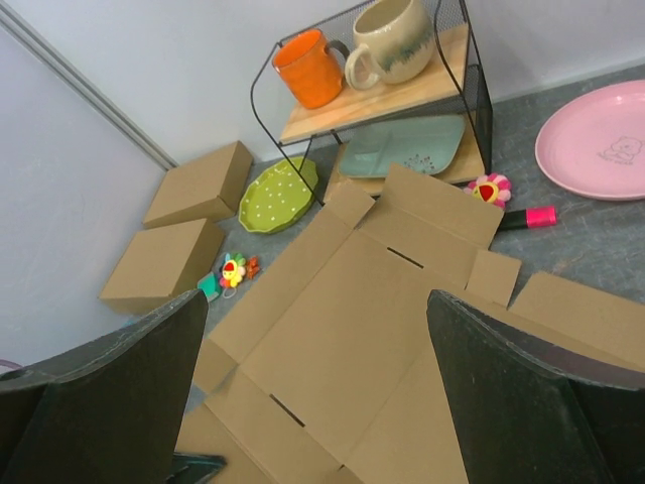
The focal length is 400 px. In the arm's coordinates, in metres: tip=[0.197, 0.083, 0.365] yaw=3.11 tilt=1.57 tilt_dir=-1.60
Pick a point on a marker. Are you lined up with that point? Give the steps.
Marker: at (531, 217)
Spot straight below the gripper: (497, 463)
Gap right in the picture: about 0.120 m
Gap up in the picture: about 0.265 m
Picture right, in the arm's axes = (cos(yaw), sin(yaw)) = (cos(3.11), sin(3.11)) = (-1.000, 0.032)
Picture up, in the arm's axes = (-sin(yaw), cos(yaw)) = (-0.032, -1.000)
Move = gap right * picture right + gap up * picture up = 0.120 * (-1.000, 0.032) + 0.265 * (-0.032, -1.000) = (-0.128, -0.261) m
Goal = tip + move = (0.197, 0.083) + (-0.128, -0.261) = (0.069, -0.178) m
Distance to move = sqrt((-0.128)^2 + (-0.261)^2) = 0.291 m
Lined up (within 0.02 m)? 0.291 >= 0.02, so no
